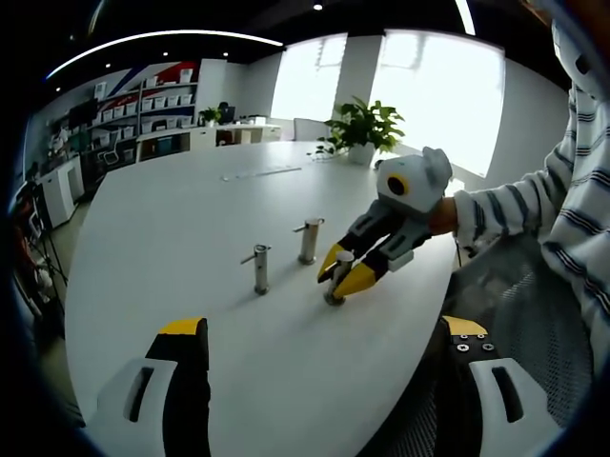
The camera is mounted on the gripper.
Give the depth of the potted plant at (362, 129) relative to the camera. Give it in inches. 34.6
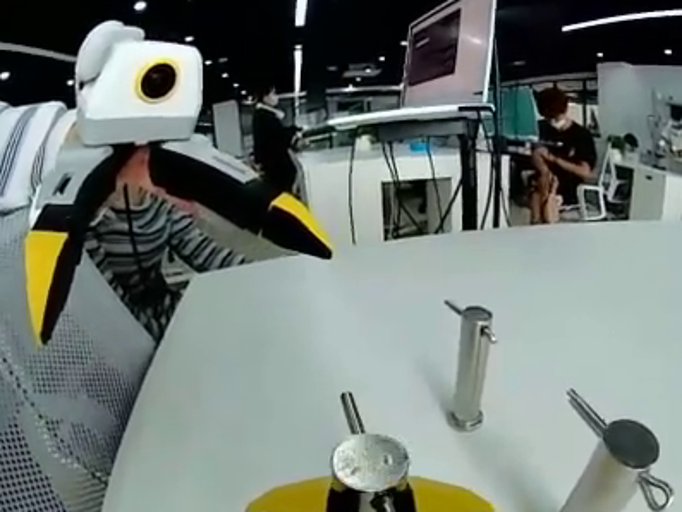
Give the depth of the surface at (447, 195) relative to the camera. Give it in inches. 79.9
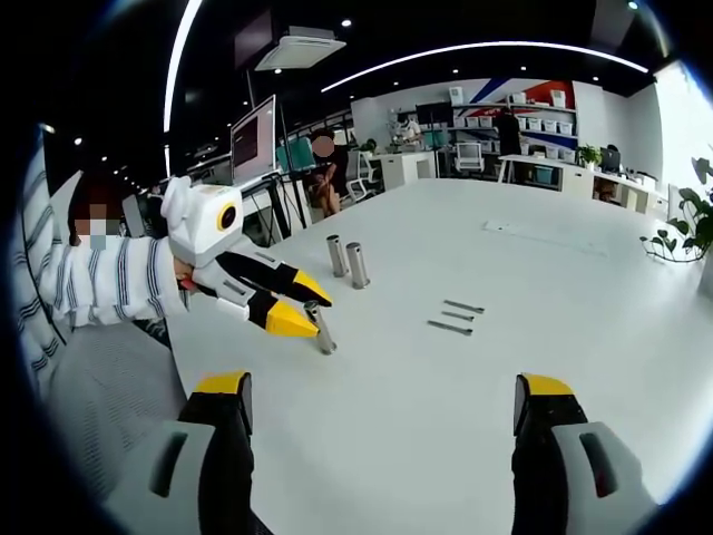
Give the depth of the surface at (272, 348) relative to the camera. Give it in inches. 10.1
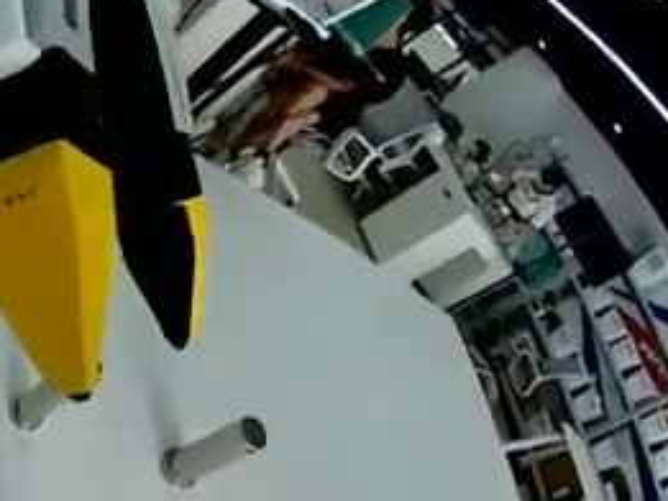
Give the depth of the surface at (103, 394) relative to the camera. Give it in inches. 10.8
